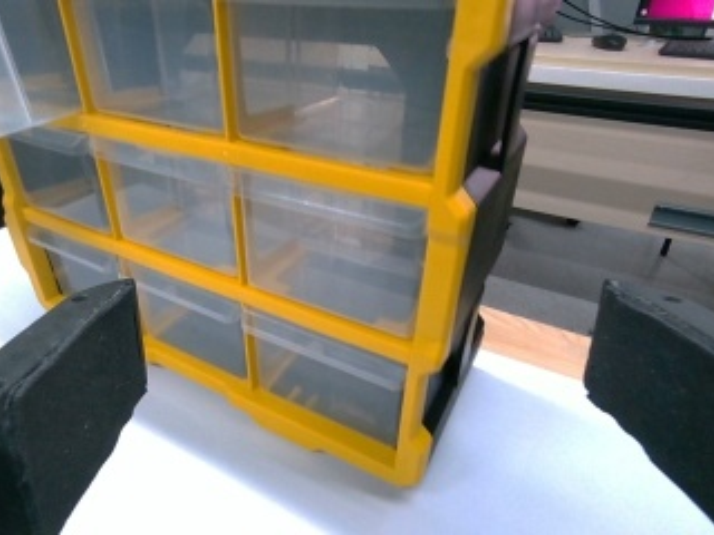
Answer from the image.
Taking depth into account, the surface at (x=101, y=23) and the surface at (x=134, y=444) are 28.0 cm apart.
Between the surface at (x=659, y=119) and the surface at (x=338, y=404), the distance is 89.9 cm.
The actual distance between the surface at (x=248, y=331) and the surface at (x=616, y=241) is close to 195.4 cm.
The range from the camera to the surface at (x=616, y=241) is 194.3 cm.
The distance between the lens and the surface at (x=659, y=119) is 92.6 cm.
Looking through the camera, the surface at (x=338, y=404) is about 32.8 cm away.
